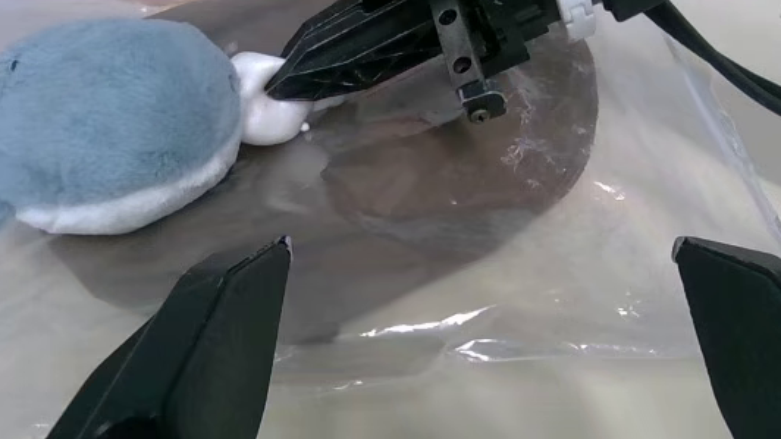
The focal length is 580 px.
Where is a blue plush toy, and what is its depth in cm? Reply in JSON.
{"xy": [106, 124], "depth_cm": 16.8}
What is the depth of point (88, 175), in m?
0.17
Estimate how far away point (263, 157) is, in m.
0.23
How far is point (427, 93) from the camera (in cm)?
24.3
